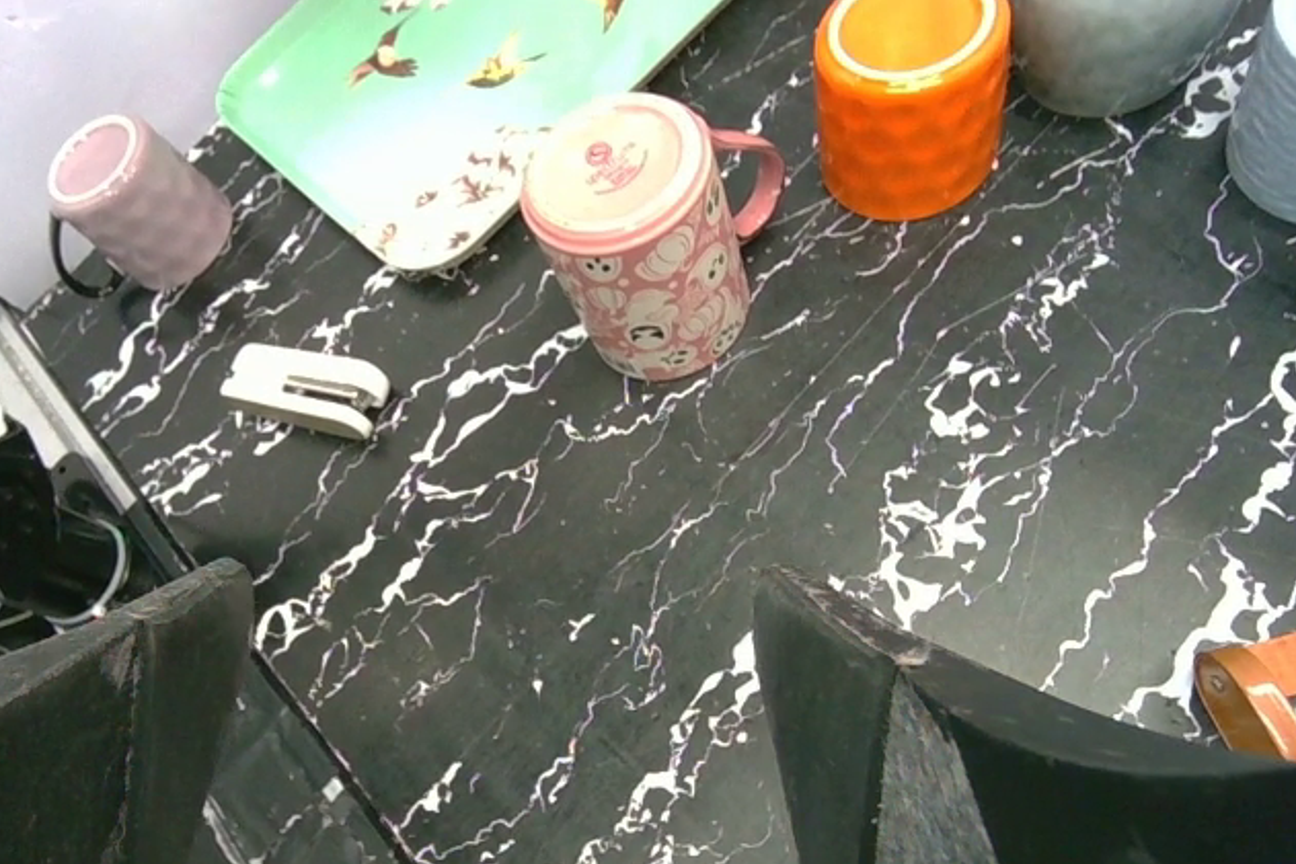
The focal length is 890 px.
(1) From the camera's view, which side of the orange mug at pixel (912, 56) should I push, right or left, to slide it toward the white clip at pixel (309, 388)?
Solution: Right
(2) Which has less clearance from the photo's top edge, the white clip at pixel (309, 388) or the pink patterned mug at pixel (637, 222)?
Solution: The pink patterned mug
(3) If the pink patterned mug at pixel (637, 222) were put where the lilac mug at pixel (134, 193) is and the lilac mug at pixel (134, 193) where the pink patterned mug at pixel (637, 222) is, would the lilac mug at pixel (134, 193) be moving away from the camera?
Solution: No
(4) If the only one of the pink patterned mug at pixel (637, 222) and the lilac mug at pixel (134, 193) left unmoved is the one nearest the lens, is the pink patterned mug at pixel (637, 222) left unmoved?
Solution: Yes
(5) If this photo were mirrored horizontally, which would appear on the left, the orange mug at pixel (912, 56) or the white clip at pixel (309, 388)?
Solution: The orange mug
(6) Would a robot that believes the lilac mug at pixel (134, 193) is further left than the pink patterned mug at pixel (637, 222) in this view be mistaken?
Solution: No
